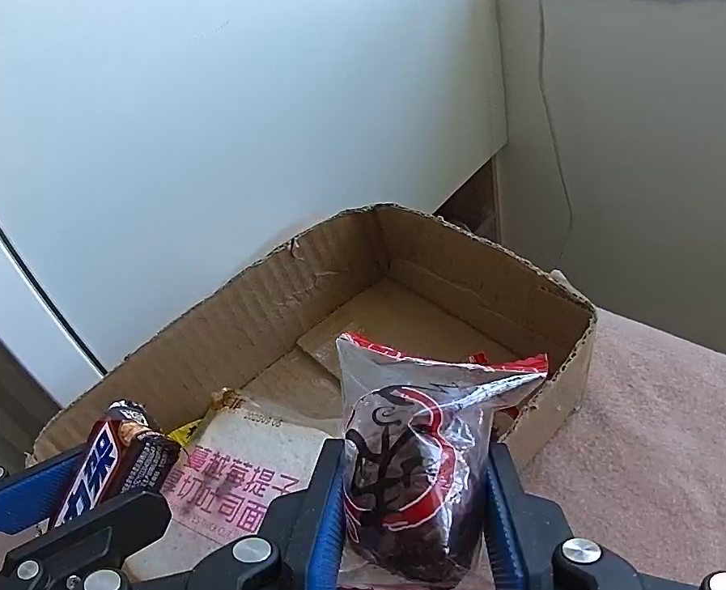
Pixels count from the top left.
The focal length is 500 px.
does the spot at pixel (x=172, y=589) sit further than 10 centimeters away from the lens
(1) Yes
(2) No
2
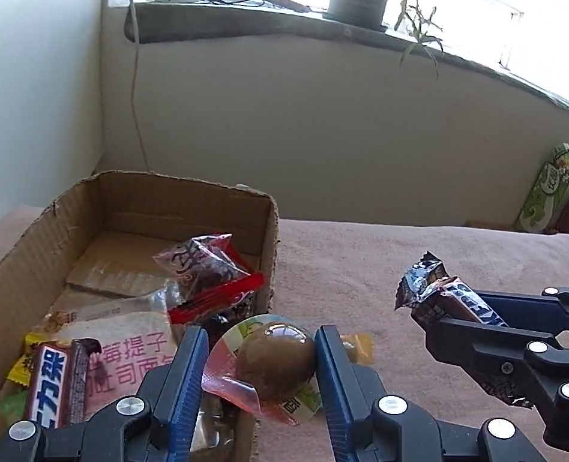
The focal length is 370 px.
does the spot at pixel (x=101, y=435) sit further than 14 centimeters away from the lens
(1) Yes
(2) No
2
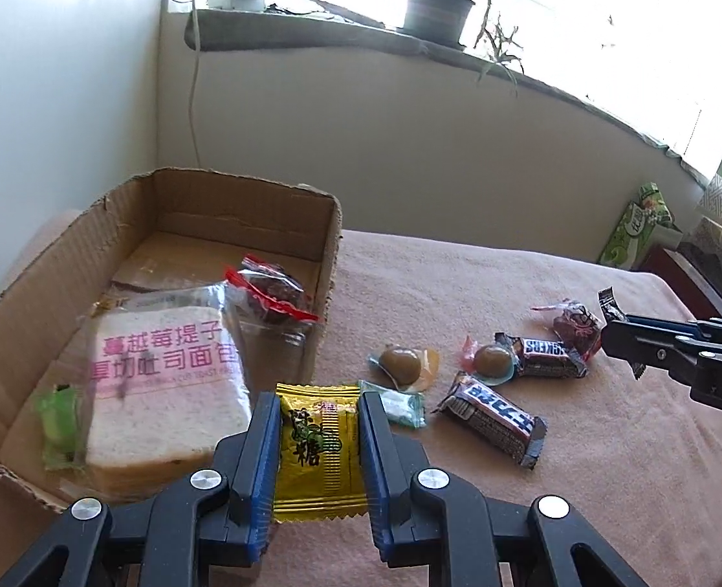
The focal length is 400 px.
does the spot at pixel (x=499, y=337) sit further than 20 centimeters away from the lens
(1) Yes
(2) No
1
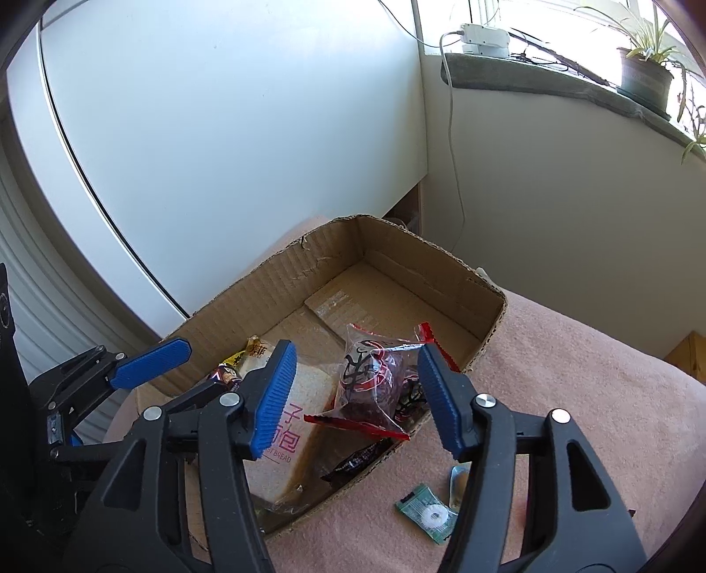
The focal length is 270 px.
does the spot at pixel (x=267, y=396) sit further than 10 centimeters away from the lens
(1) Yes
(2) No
2
